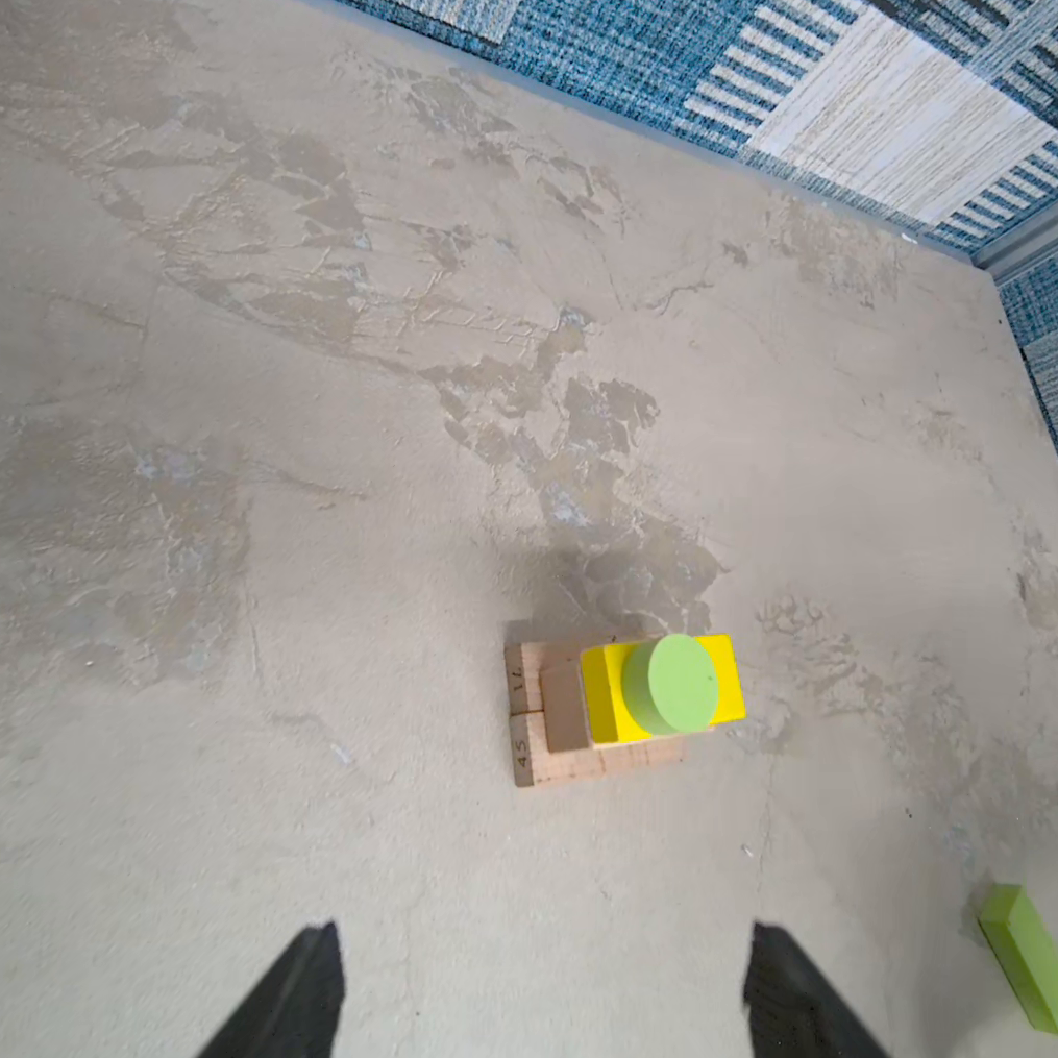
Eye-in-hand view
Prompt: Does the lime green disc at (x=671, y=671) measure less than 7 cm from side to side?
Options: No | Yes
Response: Yes

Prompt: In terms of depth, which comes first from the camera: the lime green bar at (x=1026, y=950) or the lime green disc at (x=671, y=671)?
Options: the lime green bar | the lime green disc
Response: the lime green disc

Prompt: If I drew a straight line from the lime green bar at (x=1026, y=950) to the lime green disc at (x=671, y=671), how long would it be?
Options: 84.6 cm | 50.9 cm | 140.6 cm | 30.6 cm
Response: 30.6 cm

